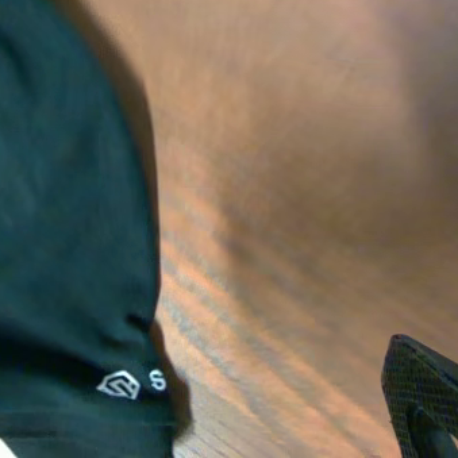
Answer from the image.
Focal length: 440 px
The distance from the fingertips to the small white logo at <120, 385> is five inches.
